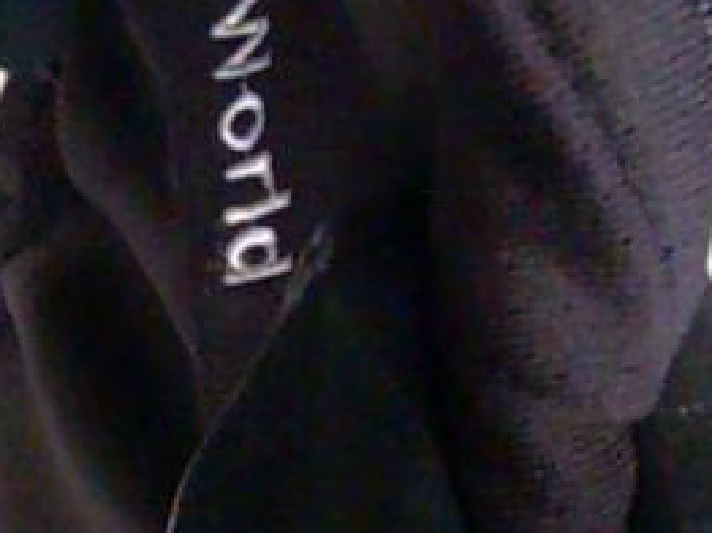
Seen from the camera, point (607, 330) lies at a depth of 2.3 inches.
Seen from the camera, point (194, 85) lies at a depth of 5.4 inches.
Seen from the camera, point (468, 259) lies at a depth of 2.4 inches.
Seen from the camera, point (493, 199) lies at a depth of 2.4 inches.
Seen from the camera, point (650, 169) lies at a depth of 2.3 inches.
Seen from the camera, point (235, 142) lies at a depth of 5.1 inches.
The distance from the camera to point (362, 368) comes out to 2.4 inches.
